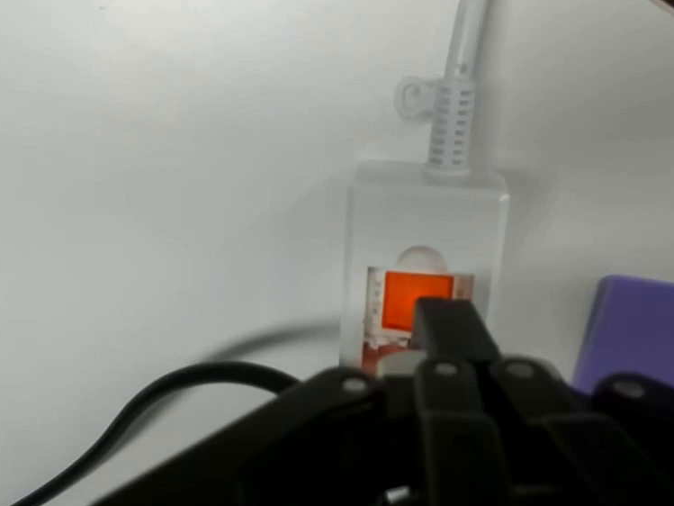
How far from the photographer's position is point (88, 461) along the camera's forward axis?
0.284 m

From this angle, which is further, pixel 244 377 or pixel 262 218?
pixel 262 218

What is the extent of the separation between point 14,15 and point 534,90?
185 mm

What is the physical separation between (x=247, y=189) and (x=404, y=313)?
7.8 cm

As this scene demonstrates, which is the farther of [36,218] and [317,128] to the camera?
[36,218]

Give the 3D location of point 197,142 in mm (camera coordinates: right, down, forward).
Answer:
(-51, -41, 244)

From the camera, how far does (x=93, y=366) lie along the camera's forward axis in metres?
0.278

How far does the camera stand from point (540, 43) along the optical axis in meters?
0.220

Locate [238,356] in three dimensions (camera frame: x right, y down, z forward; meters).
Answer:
(-0.041, 0.042, 0.269)

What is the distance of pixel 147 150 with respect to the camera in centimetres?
24.7

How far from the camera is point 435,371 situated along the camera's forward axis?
0.127m

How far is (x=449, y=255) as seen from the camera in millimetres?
204

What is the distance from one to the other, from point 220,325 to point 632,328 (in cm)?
15.7

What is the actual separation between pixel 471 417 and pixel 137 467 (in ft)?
0.754

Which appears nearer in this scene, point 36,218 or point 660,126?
point 660,126

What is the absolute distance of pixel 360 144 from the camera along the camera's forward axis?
9.31 inches

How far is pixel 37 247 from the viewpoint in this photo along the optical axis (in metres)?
0.264

